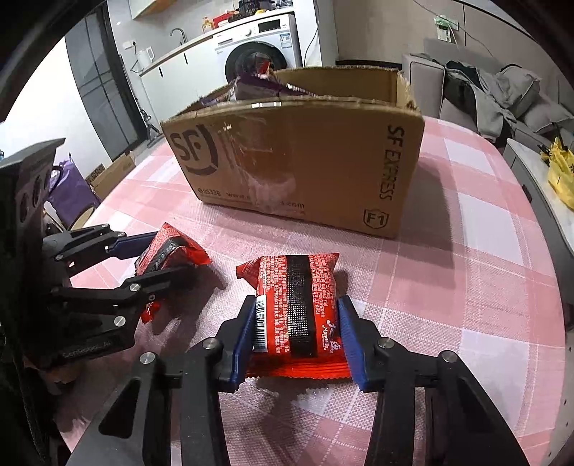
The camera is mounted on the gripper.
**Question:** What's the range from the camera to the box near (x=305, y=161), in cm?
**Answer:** Roughly 15.9 cm.

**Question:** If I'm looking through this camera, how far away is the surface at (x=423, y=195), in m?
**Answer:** Roughly 0.229 m.

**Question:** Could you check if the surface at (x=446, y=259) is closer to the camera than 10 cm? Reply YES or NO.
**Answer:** NO.

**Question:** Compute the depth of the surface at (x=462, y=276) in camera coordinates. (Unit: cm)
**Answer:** Roughly 16.3 cm.

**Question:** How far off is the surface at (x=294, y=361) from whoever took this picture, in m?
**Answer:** Roughly 0.119 m.

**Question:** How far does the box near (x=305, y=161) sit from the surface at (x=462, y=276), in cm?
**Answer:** Roughly 17.6 cm.

